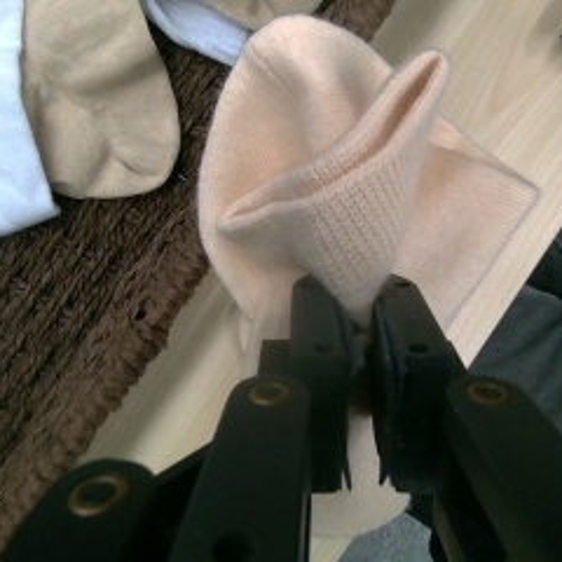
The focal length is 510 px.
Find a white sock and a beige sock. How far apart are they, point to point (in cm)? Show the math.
White sock: at (193, 24), depth: about 21.3 cm
Beige sock: at (97, 85), depth: about 20.4 cm
Difference in the image plane: about 4.7 cm
Depth difference = 21.3 - 20.4 = 0.9 cm
Total distance = sqrt(difference in the image plane^2 + depth difference^2) = sqrt(4.7^2 + 0.9^2) = 4.8 cm
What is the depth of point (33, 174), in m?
0.20
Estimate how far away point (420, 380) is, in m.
0.08
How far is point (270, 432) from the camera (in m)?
0.07
